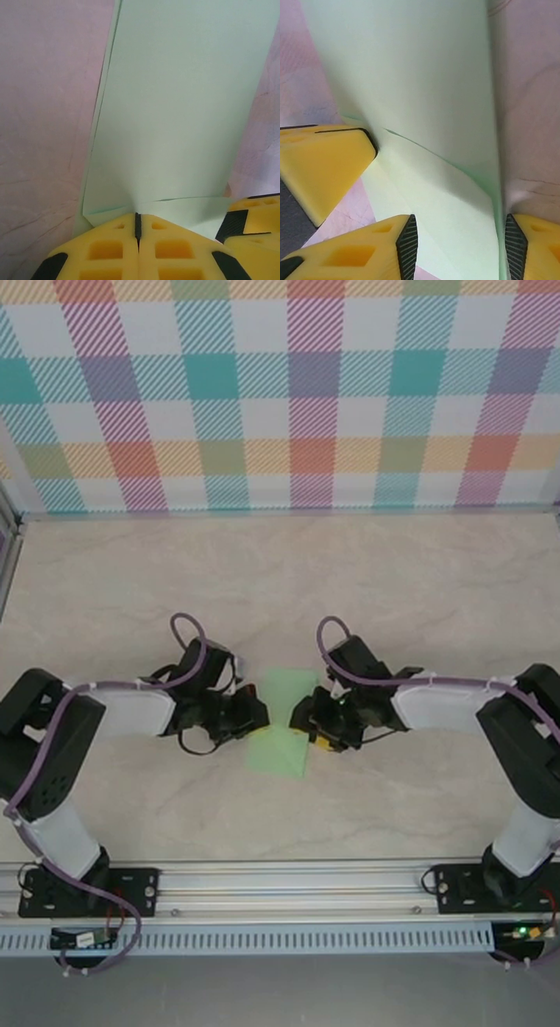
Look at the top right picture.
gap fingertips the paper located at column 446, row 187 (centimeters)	2
